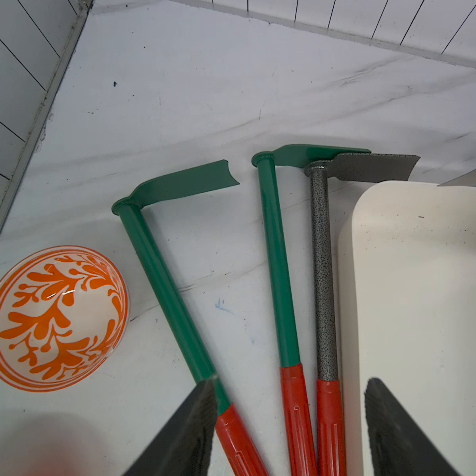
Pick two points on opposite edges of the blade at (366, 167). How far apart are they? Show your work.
Actual size: about 10.1 cm
Edge pixels: (326, 166), (412, 169)
Apparent size = sqrt((412 - 326)^2 + (169 - 166)^2) = 86 px
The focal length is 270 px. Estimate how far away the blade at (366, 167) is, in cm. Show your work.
Distance from the camera = focal length * actual size / apparent size = 270 * 10.1 / 86 = 31.7 cm
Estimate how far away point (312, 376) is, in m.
0.29
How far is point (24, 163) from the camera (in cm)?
34.4
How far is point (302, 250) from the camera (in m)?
0.33
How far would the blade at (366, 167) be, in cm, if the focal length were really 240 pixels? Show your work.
Distance from the camera = focal length * actual size / apparent size = 240 * 10.1 / 86 = 28.2 cm
